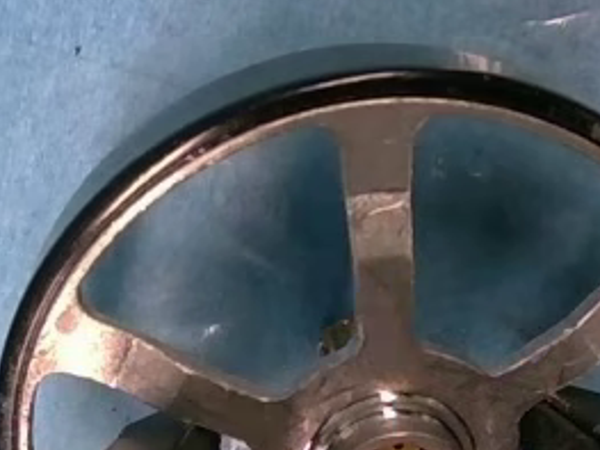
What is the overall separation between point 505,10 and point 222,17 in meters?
0.03

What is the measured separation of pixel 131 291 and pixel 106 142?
1.9 cm

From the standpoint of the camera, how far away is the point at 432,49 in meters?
0.11

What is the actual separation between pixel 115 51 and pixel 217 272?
30 millimetres

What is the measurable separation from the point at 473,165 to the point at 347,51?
0.02 meters

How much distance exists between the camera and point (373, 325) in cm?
10.0

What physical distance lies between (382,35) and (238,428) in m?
0.05

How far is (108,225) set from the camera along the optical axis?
101mm

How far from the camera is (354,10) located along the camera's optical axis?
0.11 m

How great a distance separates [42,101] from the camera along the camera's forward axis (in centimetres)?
11.4

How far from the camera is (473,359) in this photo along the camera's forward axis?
0.11m

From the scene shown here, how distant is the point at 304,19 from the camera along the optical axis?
110 mm

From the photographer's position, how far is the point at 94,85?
0.11 m

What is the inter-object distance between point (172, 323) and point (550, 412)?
0.05 metres

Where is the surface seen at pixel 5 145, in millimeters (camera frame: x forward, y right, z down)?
(115, -38, -10)

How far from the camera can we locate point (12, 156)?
0.12 m

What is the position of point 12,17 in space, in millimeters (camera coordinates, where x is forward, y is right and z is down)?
(113, -36, -26)

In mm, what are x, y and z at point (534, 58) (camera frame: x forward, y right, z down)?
(109, 28, -20)
